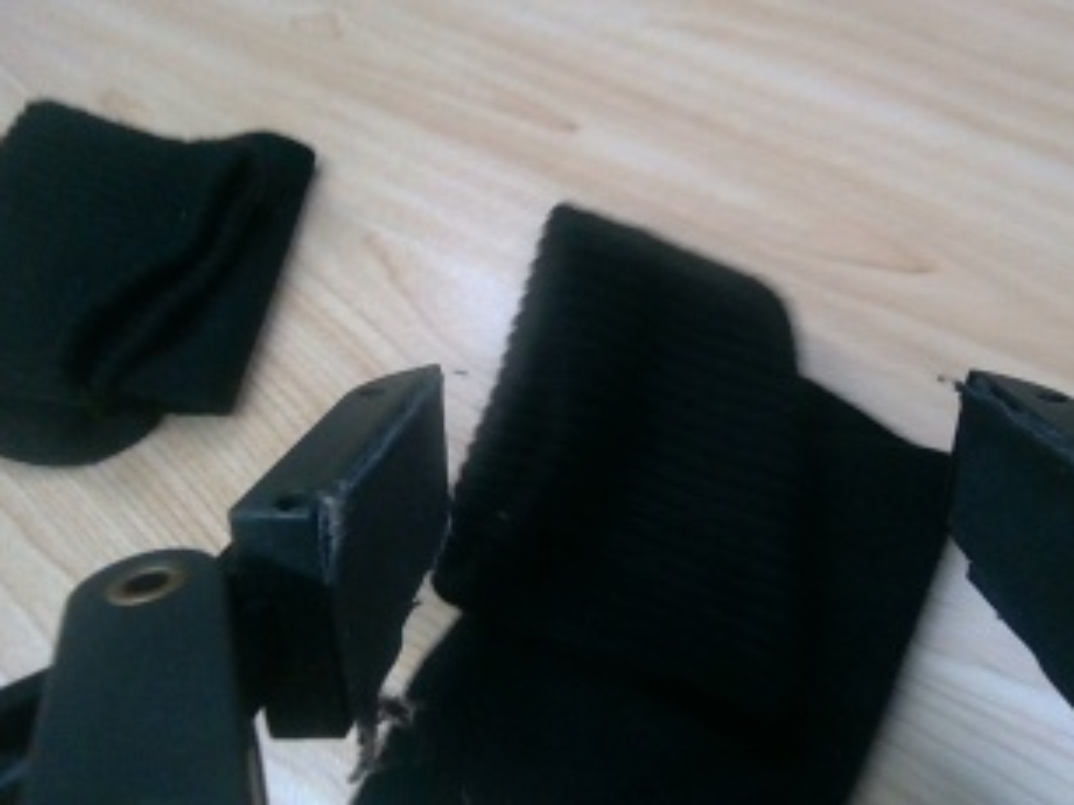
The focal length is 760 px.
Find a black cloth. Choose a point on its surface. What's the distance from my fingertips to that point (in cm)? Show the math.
Where the fingertips would meet: at (681, 443), depth ≈ 11.2 cm
Black cloth: at (78, 285), depth ≈ 16.2 cm
Forward = object depth - fingertip depth = 16.2 - 11.2 = 5.0 cm
Right of the fingertips ≈ -12.5 cm
Down from the fingertips ≈ -3.0 cm
Distance = √(forward² + right² + down²) = √(5.0² + (-12.5)² + (-3.0)²) = 13.8 cm
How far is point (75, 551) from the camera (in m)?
0.159
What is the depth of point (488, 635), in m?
0.119
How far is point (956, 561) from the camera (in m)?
0.137
